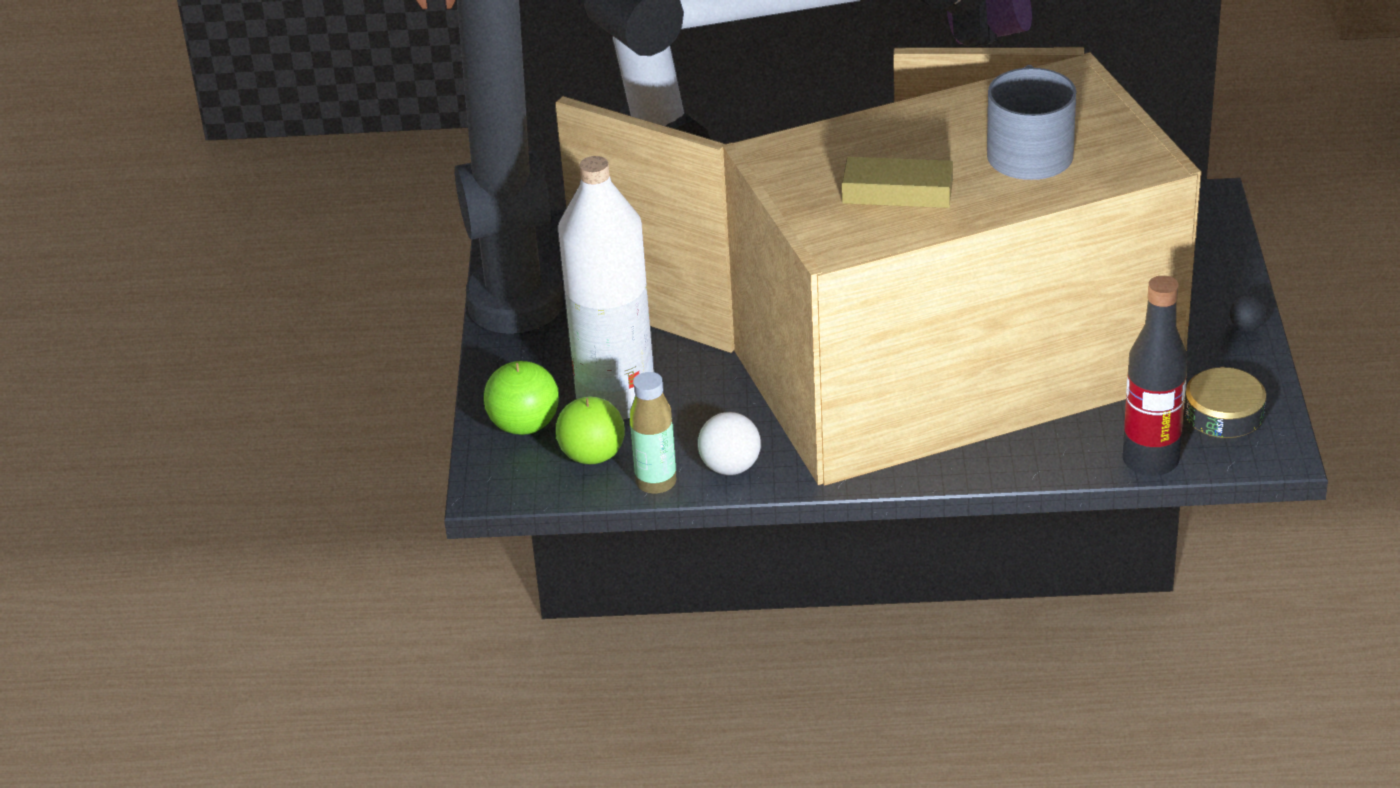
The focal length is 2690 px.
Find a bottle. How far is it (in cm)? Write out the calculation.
Pixel: (605, 289)
Edges: (565, 291), (645, 284)
Size in pixels = √((645 − 565)² + (291 − 284)²) = 80 px
Physical size ≈ 8.5 cm
Distance from the camera = focal length × physical size ÷ size in pixels = 2690 × 8.5 ÷ 80 = 285.8 cm
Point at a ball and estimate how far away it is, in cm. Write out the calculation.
Pixel: (729, 443)
Edges: (729, 412), (729, 474)
Size in pixels = 474 − 412 = 62 px
Physical size ≈ 6.6 cm
Distance from the camera = focal length × physical size ÷ size in pixels = 2690 × 6.6 ÷ 62 = 286.4 cm
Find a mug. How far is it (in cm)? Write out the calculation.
Pixel: (1031, 123)
Edges: (1029, 179), (1032, 67)
Size in pixels = √((1032 − 1029)² + (179 − 67)²) = 112 px
Physical size ≈ 12.3 cm
Distance from the camera = focal length × physical size ÷ size in pixels = 2690 × 12.3 ÷ 112 = 295.4 cm
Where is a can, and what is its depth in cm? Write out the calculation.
Pixel: (1224, 402)
Edges: (1185, 403), (1264, 403)
Size in pixels = 1264 − 1185 = 79 px
Physical size ≈ 8.3 cm
Distance from the camera = focal length × physical size ÷ size in pixels = 2690 × 8.3 ÷ 79 = 282.6 cm
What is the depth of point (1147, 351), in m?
2.75
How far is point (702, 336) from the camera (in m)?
3.04
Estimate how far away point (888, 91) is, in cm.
346.5
